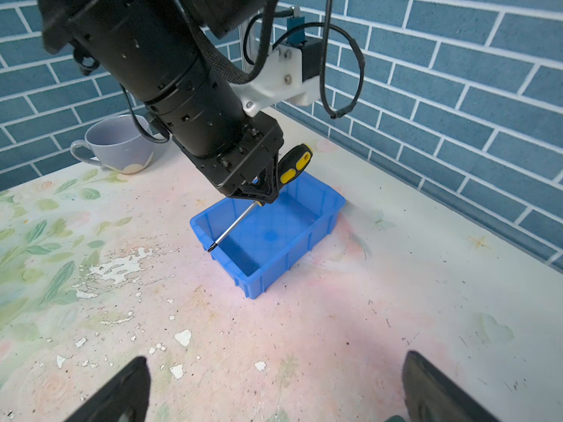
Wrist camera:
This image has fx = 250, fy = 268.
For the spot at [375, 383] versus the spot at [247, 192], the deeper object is the spot at [375, 383].
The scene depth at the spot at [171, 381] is 27.6 cm.
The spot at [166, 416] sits 25.5 cm from the camera.
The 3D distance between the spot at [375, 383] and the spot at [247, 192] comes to 24.3 cm.
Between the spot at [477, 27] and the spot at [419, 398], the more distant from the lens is the spot at [477, 27].
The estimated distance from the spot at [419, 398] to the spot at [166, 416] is 27.9 cm.
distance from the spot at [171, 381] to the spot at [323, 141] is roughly 53.6 cm
